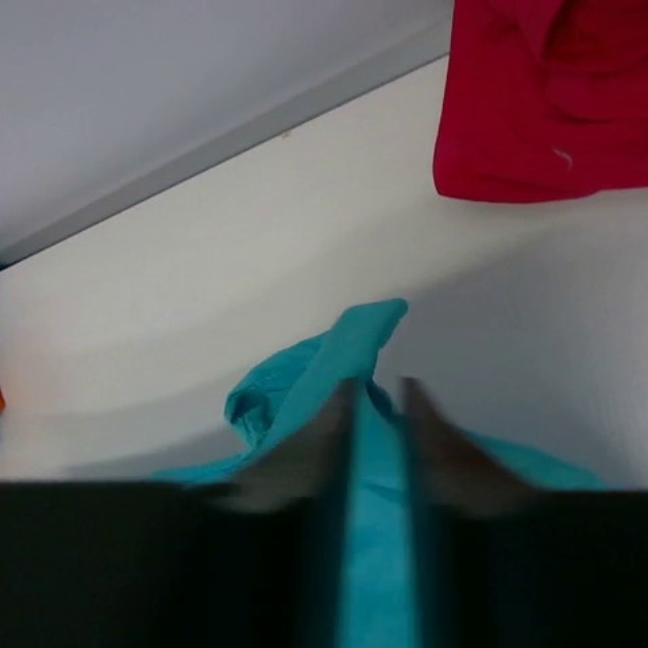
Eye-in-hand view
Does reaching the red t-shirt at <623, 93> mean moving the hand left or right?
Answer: Right.
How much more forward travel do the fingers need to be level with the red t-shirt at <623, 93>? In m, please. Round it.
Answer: 0.19 m.
